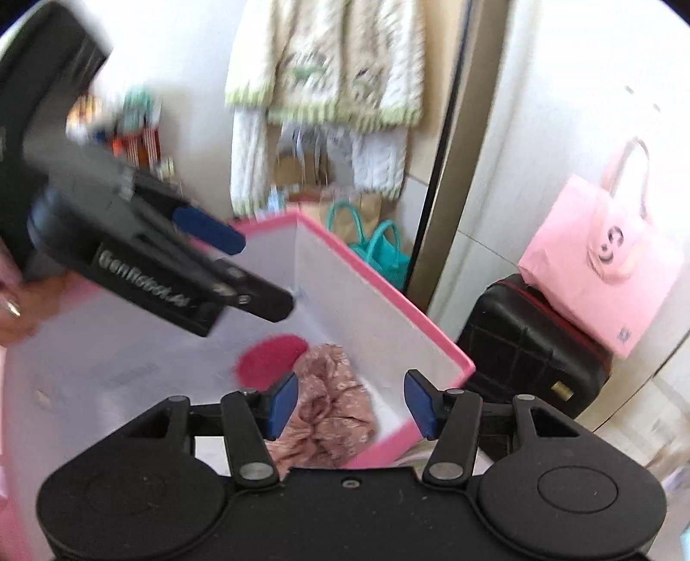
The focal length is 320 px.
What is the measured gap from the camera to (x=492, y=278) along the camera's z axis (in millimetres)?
849

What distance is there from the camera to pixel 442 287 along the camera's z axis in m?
1.012

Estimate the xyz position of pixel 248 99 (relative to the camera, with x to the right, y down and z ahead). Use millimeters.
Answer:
(-244, -497, 627)

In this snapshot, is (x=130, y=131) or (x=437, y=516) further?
(x=130, y=131)

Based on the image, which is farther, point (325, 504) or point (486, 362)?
point (486, 362)

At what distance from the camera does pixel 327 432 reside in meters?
0.214

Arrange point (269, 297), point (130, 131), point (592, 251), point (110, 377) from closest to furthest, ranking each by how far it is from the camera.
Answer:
point (269, 297) → point (110, 377) → point (592, 251) → point (130, 131)

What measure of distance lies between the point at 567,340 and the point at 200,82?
4.971 feet

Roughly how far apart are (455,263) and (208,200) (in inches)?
44.79

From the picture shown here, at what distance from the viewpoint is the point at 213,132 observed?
1166 mm

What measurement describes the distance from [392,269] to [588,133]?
0.663 m

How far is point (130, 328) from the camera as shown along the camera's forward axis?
0.757 ft

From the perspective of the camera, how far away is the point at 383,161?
1.005m

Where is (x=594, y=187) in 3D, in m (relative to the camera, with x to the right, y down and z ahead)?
(0.513, -0.247, 0.491)

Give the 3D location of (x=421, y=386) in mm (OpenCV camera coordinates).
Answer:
(27, 30, 116)

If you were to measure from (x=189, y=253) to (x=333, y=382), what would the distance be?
15.3 centimetres

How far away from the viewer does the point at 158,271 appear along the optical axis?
0.303 ft

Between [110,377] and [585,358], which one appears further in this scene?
[585,358]

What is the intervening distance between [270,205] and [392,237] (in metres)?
0.437

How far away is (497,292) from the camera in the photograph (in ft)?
2.146

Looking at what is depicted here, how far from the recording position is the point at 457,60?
0.435 metres

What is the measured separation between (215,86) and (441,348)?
139.9cm

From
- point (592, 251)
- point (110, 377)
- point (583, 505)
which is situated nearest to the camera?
point (583, 505)
